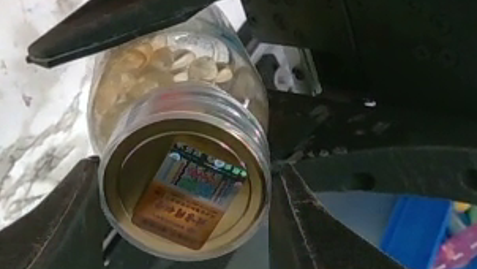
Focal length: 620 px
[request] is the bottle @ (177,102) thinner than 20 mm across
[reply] No.
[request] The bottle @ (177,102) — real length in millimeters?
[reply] 60 mm.
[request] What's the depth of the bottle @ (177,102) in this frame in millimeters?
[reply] 136 mm.
